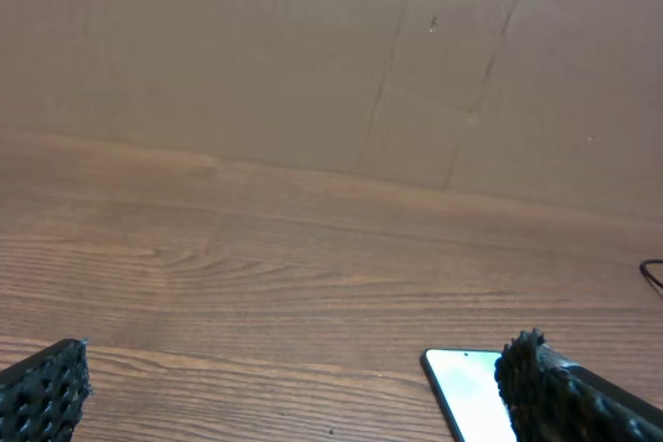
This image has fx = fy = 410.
Tell me whether the jaws would still fall short of the phone once pushed 4 in along their axis. Return a boolean. true
Sideways adjustment for the phone? No need to be exact. right 5 in
In this camera frame, is the phone above or below where the gripper is pointing, i.e. should it move up or down? down
